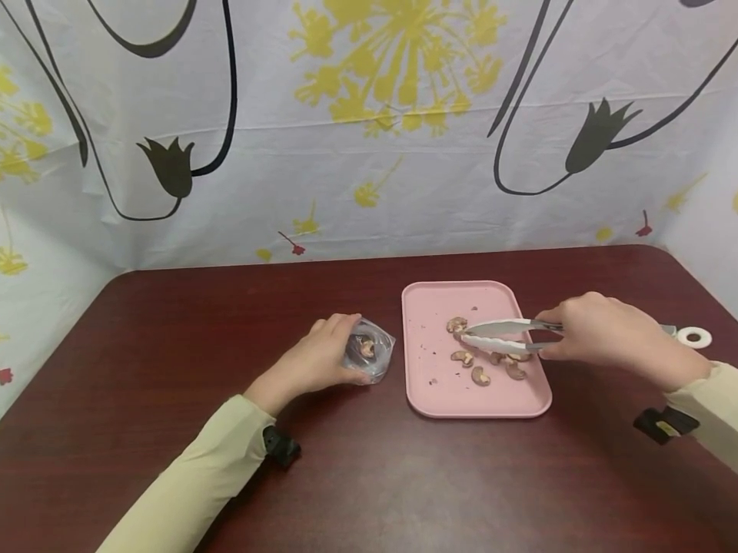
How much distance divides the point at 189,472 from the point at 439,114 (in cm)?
52.2

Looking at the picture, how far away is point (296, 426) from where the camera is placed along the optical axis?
0.44 meters

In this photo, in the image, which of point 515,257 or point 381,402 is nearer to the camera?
point 381,402

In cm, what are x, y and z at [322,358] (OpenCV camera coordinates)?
(-5.2, 10.4, 41.6)

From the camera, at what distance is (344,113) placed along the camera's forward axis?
18.55 inches

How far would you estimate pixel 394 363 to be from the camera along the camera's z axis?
19.55 inches

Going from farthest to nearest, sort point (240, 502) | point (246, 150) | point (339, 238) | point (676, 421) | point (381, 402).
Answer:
1. point (339, 238)
2. point (246, 150)
3. point (381, 402)
4. point (240, 502)
5. point (676, 421)

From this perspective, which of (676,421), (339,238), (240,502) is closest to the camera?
(676,421)

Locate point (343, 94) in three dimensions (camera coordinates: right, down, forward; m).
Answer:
(-0.032, -0.251, 0.453)

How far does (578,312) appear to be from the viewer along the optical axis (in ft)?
1.17

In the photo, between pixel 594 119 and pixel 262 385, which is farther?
pixel 594 119

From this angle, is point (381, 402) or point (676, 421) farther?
point (381, 402)

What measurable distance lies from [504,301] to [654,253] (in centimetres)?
31.0

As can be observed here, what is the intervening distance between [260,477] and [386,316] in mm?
277

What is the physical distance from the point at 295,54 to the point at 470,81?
0.21 m

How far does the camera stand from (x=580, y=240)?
64.2 centimetres

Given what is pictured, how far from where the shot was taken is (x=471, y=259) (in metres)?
0.68

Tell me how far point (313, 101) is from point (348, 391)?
0.41 metres

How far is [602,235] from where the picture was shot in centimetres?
63.6

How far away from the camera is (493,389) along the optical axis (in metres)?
0.45

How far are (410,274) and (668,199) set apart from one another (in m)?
0.43

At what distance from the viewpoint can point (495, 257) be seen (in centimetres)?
67.9

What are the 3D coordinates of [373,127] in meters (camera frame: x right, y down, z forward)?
(0.006, -0.221, 0.490)
